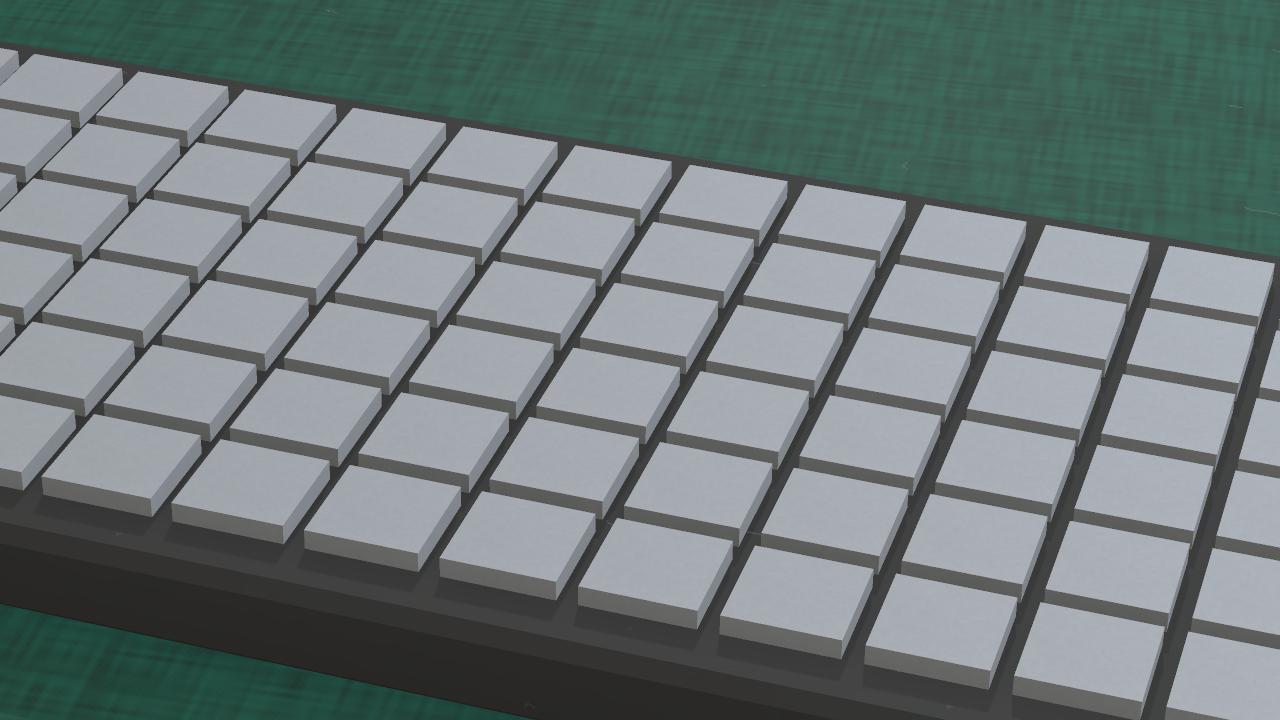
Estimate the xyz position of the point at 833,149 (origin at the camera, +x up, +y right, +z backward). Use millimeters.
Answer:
(36, 33, -549)

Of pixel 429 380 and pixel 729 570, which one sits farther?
pixel 429 380

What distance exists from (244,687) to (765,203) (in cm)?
12.4

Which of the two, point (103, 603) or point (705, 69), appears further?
point (705, 69)

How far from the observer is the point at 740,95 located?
565mm

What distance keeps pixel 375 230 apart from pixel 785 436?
0.09 metres

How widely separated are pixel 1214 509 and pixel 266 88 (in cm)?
18.2

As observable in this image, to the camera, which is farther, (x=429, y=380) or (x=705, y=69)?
(x=705, y=69)

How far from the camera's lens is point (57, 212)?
0.49 m

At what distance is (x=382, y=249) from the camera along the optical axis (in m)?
0.48

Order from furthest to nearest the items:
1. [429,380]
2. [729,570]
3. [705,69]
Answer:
[705,69] > [429,380] > [729,570]

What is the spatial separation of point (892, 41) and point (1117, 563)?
7.24 inches

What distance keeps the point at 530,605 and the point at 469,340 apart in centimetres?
6.0

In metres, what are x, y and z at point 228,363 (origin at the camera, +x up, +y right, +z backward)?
(-0.001, -0.058, -0.458)

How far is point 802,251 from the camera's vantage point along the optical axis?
48.6 cm

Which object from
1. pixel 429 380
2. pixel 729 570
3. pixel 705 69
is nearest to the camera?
pixel 729 570

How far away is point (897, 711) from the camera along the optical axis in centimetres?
39.9

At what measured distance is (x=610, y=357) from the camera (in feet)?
1.51

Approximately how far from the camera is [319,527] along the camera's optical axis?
0.42 metres

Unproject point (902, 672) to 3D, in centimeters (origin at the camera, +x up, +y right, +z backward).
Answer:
(-3.9, 3.3, -40.5)

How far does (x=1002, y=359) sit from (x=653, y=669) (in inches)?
3.31

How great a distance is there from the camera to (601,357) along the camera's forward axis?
460 mm

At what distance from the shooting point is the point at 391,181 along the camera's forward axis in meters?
0.50
